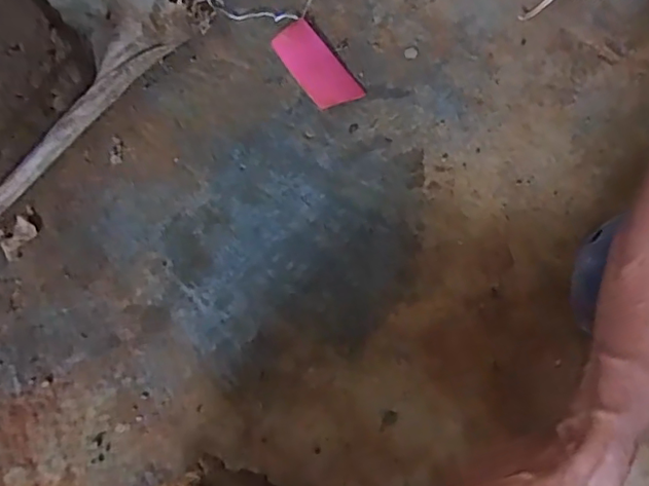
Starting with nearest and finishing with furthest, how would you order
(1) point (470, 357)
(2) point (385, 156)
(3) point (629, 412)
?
(3) point (629, 412) < (1) point (470, 357) < (2) point (385, 156)

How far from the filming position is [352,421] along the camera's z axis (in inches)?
20.60

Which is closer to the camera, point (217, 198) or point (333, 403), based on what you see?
point (333, 403)

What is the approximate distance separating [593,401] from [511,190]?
0.23 m

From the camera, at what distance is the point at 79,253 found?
60.0 centimetres

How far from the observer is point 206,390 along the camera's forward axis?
550mm

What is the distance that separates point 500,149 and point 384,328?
200 mm

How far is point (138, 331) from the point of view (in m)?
0.57

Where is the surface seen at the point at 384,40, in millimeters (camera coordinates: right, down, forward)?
(62, -208, 609)

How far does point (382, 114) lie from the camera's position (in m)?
0.59

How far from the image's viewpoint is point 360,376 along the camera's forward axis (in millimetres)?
532

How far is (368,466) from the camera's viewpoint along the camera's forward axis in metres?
0.51

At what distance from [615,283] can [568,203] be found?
170 millimetres

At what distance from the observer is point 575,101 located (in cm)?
55.9

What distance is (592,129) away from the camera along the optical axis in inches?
21.58

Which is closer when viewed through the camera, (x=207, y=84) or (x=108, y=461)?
(x=108, y=461)

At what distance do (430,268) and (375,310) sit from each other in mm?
62

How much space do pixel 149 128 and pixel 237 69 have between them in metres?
0.10

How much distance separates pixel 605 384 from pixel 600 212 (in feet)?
0.70

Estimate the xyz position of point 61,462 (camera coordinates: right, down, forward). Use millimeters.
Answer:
(-217, 182, 551)

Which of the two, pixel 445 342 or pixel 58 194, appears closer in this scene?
pixel 445 342

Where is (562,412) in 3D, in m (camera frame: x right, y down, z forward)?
(0.194, 0.138, 0.487)

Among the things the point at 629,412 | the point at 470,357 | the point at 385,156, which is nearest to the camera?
the point at 629,412
